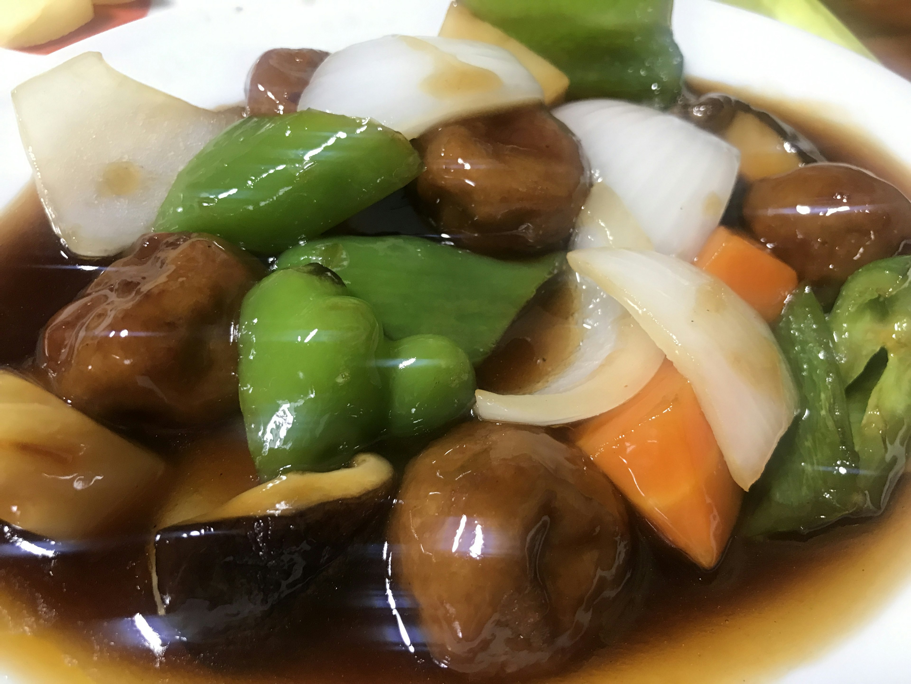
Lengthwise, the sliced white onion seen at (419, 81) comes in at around 4 centimeters.
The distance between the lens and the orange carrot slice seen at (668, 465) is 12 centimeters.
